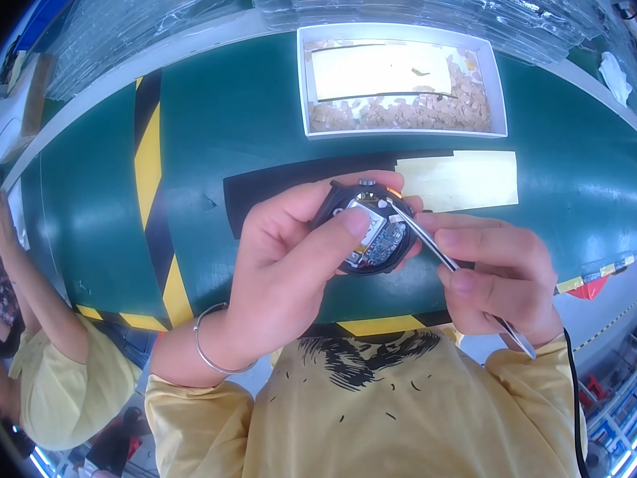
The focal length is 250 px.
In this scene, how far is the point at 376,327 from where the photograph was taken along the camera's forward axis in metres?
0.24

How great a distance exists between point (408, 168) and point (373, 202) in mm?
99

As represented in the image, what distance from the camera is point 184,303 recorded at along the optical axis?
9.53 inches

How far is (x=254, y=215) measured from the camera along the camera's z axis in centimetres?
13.1

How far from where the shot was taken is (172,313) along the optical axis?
0.25 metres

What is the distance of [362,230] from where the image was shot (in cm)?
11.4

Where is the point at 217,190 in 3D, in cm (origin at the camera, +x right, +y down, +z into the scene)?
(-9.0, -4.3, 20.7)

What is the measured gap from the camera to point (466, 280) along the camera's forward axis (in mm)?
96

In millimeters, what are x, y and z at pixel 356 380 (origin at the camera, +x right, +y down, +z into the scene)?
(36, 142, 219)

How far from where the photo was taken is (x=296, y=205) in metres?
0.12

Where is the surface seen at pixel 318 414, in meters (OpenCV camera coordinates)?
(-0.003, 0.158, 0.183)

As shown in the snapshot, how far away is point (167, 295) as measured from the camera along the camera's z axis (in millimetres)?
241

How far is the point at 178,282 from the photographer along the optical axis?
235 millimetres
